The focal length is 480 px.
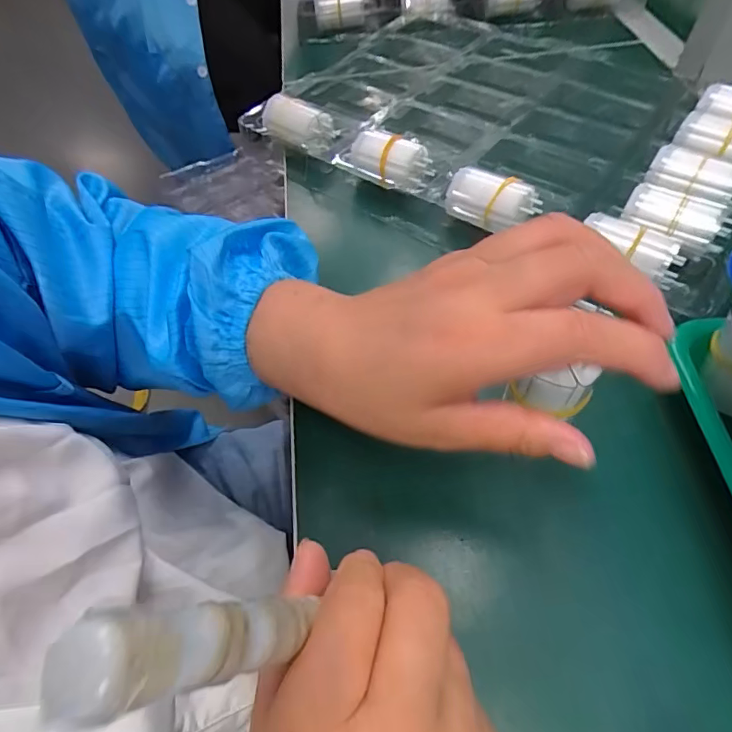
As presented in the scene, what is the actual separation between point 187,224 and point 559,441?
228 mm

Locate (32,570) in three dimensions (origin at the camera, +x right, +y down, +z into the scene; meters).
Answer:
(-0.126, 0.077, 0.183)

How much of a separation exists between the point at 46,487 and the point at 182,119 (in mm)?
1264

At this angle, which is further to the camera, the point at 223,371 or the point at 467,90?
the point at 467,90

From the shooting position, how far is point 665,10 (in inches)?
23.39

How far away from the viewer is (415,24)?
53.4 cm

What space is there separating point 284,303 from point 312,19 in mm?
503

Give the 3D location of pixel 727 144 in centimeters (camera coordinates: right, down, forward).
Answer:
(27.3, -16.8, 36.6)

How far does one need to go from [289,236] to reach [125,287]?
0.324ft

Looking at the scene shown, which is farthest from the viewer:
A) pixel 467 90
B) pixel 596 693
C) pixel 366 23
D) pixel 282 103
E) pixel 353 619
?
pixel 366 23

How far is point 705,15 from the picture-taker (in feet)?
1.424

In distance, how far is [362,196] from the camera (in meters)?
0.411

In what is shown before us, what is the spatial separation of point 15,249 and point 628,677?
13.89 inches

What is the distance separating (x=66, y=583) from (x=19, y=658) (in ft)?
0.088

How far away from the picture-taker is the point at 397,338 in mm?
185

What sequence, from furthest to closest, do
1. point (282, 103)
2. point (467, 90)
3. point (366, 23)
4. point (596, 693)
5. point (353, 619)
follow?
point (366, 23)
point (467, 90)
point (282, 103)
point (596, 693)
point (353, 619)

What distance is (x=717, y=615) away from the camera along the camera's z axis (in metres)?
0.217

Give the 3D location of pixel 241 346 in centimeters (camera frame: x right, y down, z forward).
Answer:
(-6.3, -1.0, 24.3)

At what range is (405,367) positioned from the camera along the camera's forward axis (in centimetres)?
18.6

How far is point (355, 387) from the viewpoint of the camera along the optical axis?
201mm

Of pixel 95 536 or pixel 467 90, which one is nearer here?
pixel 95 536

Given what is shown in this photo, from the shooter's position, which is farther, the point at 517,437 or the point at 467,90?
the point at 467,90

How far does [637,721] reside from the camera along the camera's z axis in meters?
0.214
